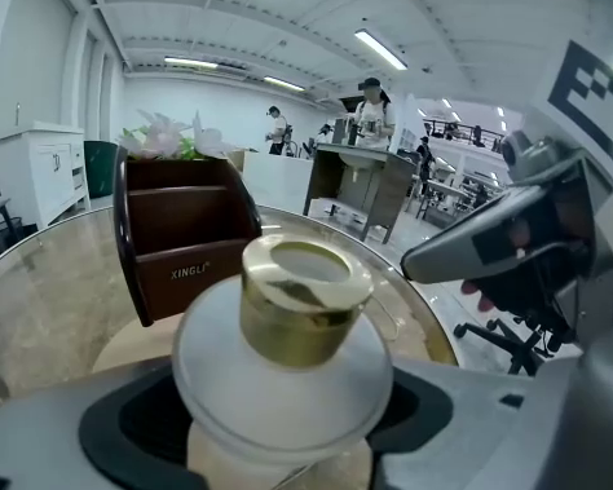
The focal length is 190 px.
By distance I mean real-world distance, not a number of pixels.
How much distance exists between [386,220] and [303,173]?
171.8cm

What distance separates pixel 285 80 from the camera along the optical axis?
4.36 m

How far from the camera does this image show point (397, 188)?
5.012ft

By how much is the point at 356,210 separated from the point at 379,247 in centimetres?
41.3

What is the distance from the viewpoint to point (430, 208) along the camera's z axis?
3937mm

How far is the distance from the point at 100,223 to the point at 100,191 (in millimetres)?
2447

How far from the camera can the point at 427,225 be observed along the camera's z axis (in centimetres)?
353.0

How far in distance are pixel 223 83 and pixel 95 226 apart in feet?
19.75

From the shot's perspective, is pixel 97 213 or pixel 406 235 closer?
pixel 97 213

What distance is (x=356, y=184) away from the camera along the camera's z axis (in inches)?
76.71

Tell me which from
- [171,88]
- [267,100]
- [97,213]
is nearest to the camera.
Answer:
[97,213]

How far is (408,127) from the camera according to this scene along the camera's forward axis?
540.6cm

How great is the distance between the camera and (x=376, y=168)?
5.048ft

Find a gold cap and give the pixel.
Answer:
(303, 296)

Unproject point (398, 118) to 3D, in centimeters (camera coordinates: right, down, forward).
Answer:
(217.5, -289.2, 397.8)

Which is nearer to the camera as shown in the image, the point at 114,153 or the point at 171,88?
the point at 114,153

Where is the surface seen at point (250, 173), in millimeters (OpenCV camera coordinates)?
(-1033, -1363, 3496)

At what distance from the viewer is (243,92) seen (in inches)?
180.52
